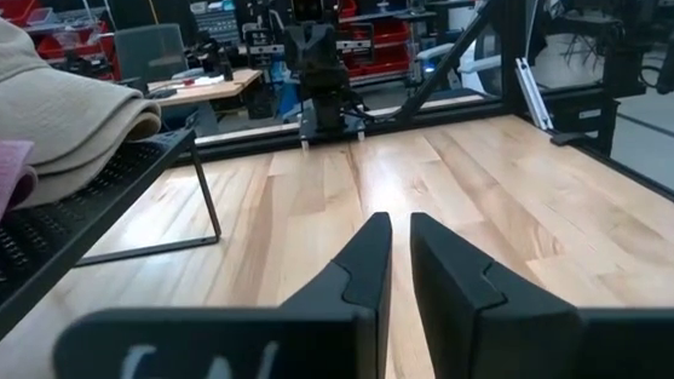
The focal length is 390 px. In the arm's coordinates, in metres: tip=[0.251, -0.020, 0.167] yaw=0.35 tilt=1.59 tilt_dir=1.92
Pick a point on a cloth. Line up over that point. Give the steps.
Cloth: pixel (5, 173)
Spot straight below the gripper: below the picture
Offset right in the picture ≈ -0.208 m
Offset up in the picture ≈ 0.098 m
Picture right, in the arm's axes = (cos(yaw), sin(yaw)) = (cos(0.35), sin(0.35)) = (0.939, 0.343)
Picture up, in the arm's axes = (-sin(yaw), cos(yaw)) = (-0.343, 0.939)
Move = offset right × picture right + offset up × picture up = -0.208 × (0.939, 0.343) + 0.098 × (-0.343, 0.939) = (-0.229, 0.021) m
Target = tip + move = (0.251, -0.020) + (-0.229, 0.021) = (0.022, 0.001) m
Distance to move = √((-0.229)² + 0.021²) = 0.230 m
Lined up before the move (within 0.02 m)? 0.230 ≥ 0.02, so no
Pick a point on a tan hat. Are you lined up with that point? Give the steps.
Tan hat: pixel (67, 112)
Spot straight below the gripper: below the picture
Offset right in the picture ≈ -0.239 m
Offset up in the picture ≈ 0.193 m
Picture right, in the arm's axes = (cos(yaw), sin(yaw)) = (cos(0.35), sin(0.35)) = (0.939, 0.343)
Picture up, in the arm's axes = (-sin(yaw), cos(yaw)) = (-0.343, 0.939)
Move = offset right × picture right + offset up × picture up = -0.239 × (0.939, 0.343) + 0.193 × (-0.343, 0.939) = (-0.291, 0.099) m
Target = tip + move = (0.251, -0.020) + (-0.291, 0.099) = (-0.040, 0.079) m
Distance to move = √((-0.291)² + 0.099²) = 0.307 m
Lined up (within 0.02 m)? 0.307 ≥ 0.02, so no
